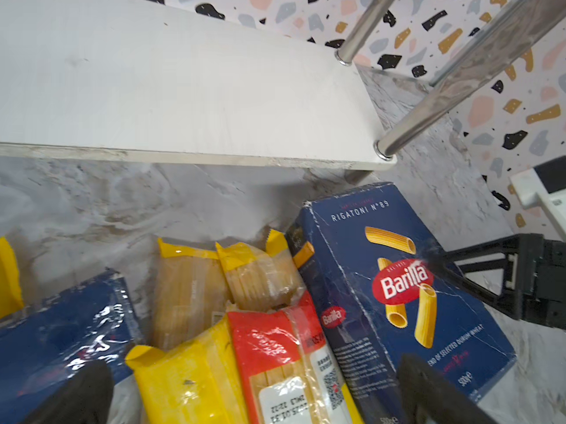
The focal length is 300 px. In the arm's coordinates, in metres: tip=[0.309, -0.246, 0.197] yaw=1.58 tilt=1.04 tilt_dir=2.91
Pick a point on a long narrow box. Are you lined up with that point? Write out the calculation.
Long narrow box: at (31, 342)
Where the gripper would land, going straight down: (175, 388)
Error right in the image: about -0.095 m
Error up in the image: about 0.026 m
Image right, in the arm's axes = (cos(yaw), sin(yaw)) = (cos(1.58), sin(1.58)) = (-0.009, 1.000)
Image up, in the arm's axes = (-sin(yaw), cos(yaw)) = (-1.000, -0.009)
Move = error right * image right + error up * image up = -0.095 * (-0.009, 1.000) + 0.026 * (-1.000, -0.009) = (-0.025, -0.095) m
Target = tip + move = (0.309, -0.246) + (-0.025, -0.095) = (0.284, -0.341) m
Distance to move = sqrt((-0.025)^2 + (-0.095)^2) = 0.098 m
Lined up (within 0.02 m)? 0.098 >= 0.02, so no
